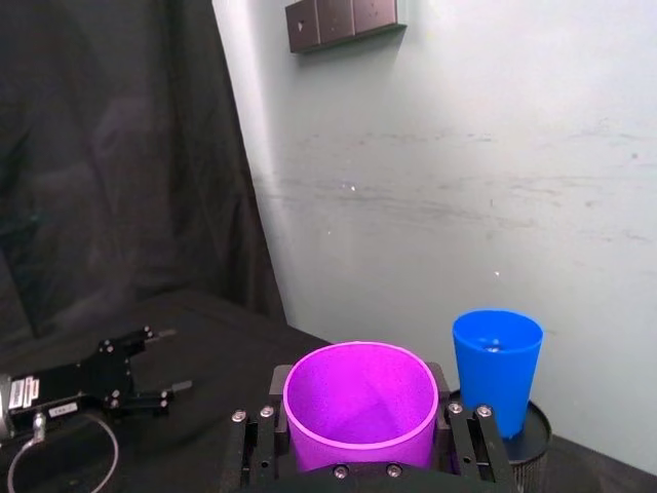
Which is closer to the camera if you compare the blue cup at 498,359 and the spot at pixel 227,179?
the blue cup at 498,359
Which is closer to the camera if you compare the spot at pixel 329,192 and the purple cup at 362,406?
the purple cup at 362,406
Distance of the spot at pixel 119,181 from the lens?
~81 cm
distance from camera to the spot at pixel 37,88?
~72 cm
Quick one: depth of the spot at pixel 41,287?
~77 cm
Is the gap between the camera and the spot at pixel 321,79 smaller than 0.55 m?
no
